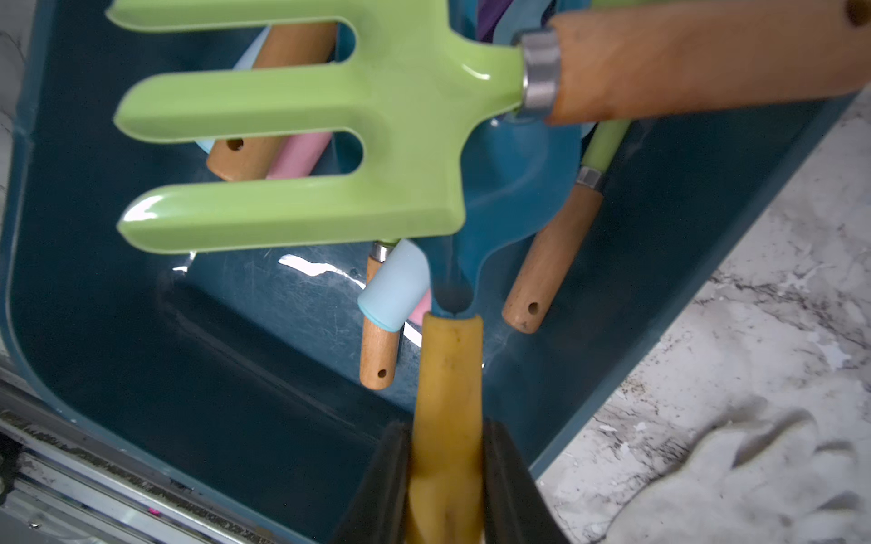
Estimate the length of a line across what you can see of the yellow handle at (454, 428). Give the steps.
Physical size ≈ 1.9 cm
Edge pixels: (413, 428), (481, 428)
Size in the image = 481 - 413 = 68 px
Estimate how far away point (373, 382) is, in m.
0.19
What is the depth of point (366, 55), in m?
0.06
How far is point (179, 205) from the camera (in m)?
0.06
